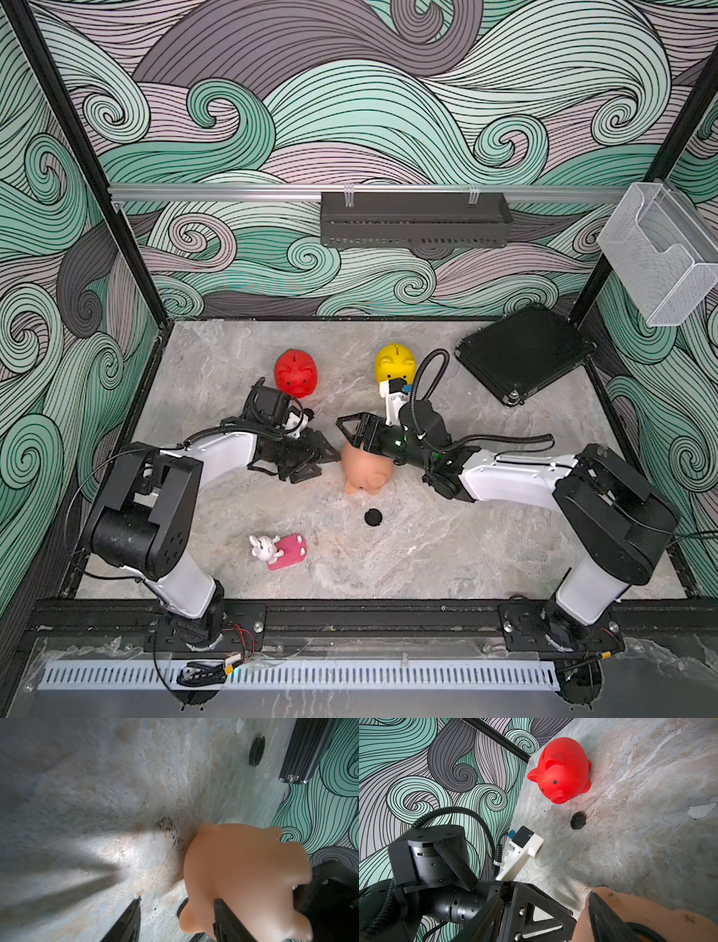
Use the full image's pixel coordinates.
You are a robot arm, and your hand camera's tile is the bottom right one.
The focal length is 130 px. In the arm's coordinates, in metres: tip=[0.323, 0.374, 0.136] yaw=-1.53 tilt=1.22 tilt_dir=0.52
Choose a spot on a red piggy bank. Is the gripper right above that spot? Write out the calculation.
Red piggy bank: pixel (562, 770)
Spot straight below the gripper: (620, 903)
Offset right in the picture ≈ -0.006 m
Offset up in the picture ≈ 0.190 m
Picture right, in the arm's axes = (cos(yaw), sin(yaw)) = (cos(-1.53), sin(-1.53)) = (0.041, -0.999)
Picture up, in the arm's axes = (-sin(yaw), cos(yaw)) = (0.999, 0.041)
Move = offset right × picture right + offset up × picture up = -0.006 × (0.041, -0.999) + 0.190 × (0.999, 0.041) = (0.190, 0.014) m
Goal = tip + move = (0.323, 0.374) + (0.190, 0.014) = (0.513, 0.388) m
Distance to move = √(0.190² + 0.014²) = 0.191 m
Lined up (within 0.02 m)? 0.191 ≥ 0.02, so no
